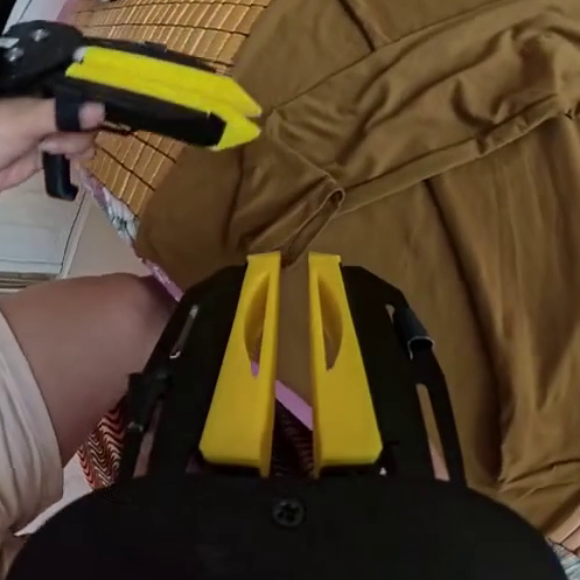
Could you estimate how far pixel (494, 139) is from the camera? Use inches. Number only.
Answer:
5.8
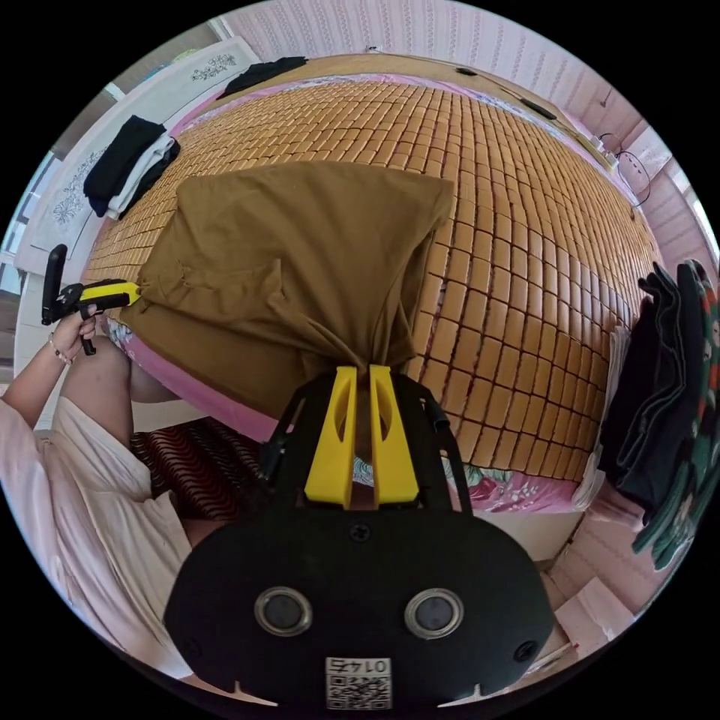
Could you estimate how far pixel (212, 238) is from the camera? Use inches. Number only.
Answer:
7.0
